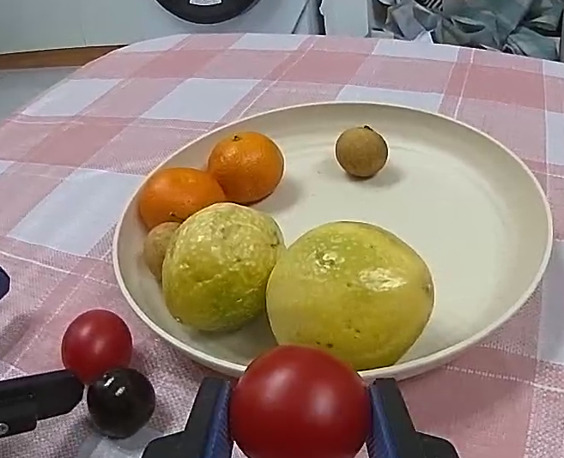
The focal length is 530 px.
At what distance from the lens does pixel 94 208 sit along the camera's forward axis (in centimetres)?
30.3

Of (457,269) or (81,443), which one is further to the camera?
(457,269)

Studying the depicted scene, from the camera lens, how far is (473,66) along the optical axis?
410mm

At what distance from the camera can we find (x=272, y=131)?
1.009ft

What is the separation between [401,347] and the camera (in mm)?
162

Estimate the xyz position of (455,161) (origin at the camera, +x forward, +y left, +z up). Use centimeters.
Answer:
(27.6, -9.4, 3.8)

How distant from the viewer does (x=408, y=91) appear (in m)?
0.378

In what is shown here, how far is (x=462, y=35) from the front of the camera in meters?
1.340

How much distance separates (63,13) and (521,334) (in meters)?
2.104

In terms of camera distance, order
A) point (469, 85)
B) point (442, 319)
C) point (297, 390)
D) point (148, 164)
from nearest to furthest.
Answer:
point (297, 390), point (442, 319), point (148, 164), point (469, 85)

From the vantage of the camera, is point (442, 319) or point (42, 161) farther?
point (42, 161)

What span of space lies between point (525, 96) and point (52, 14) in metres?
2.018

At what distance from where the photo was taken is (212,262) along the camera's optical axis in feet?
0.606

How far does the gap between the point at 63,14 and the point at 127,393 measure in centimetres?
206.0

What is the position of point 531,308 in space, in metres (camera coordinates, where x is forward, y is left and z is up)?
(0.204, -0.106, -0.033)

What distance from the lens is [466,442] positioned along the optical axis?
0.530 ft

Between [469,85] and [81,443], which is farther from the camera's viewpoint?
[469,85]

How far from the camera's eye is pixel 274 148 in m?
0.271

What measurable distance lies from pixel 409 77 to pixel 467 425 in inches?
11.83

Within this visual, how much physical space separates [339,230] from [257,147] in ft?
0.356

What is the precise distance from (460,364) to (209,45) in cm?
43.1

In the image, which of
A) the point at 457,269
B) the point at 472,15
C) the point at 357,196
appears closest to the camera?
the point at 457,269

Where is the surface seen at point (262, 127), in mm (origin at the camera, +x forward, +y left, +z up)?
(306, 12, 60)
